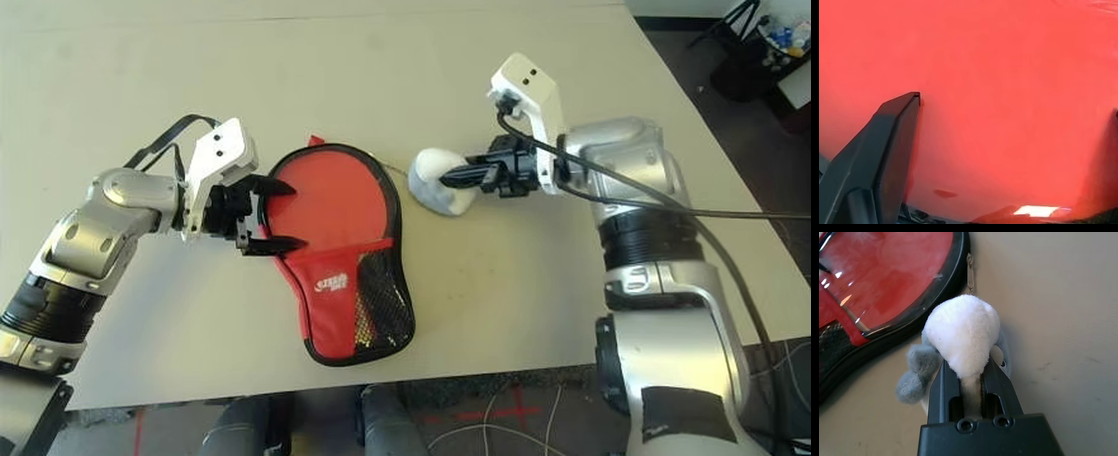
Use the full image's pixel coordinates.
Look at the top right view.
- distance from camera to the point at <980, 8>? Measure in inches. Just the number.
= 6.0
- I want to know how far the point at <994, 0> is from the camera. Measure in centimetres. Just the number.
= 15.4
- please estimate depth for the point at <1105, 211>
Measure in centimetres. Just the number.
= 12.0
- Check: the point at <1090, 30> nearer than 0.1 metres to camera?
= No
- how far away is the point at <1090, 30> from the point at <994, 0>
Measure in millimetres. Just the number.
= 44
